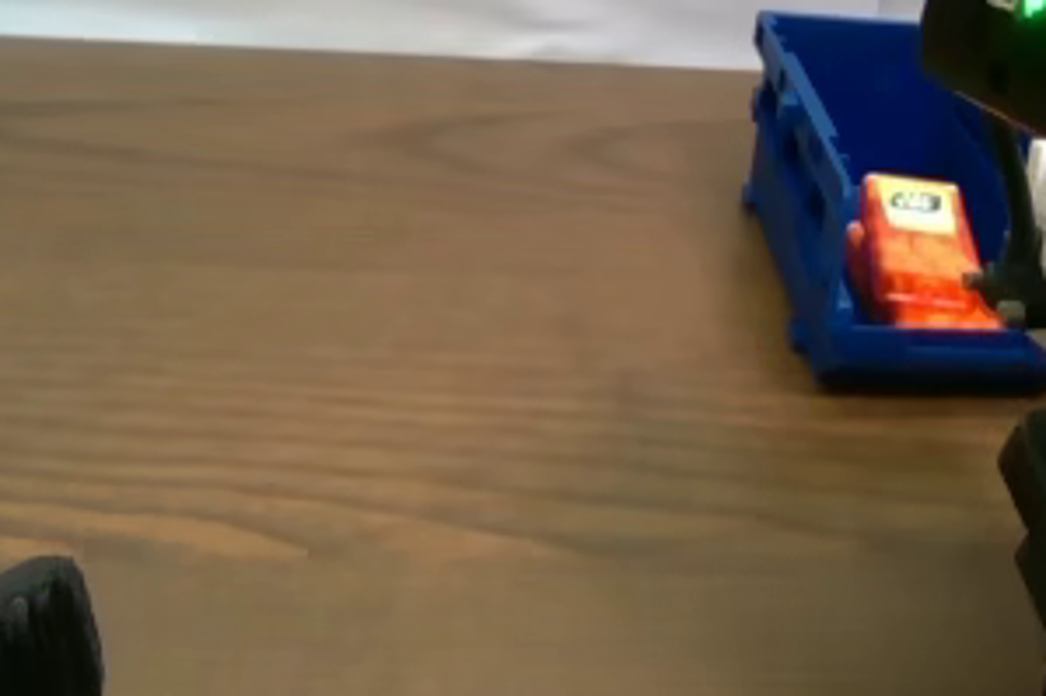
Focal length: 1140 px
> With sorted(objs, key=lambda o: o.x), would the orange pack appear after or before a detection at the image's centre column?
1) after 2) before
1) after
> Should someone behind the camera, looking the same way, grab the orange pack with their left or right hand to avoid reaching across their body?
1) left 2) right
2) right
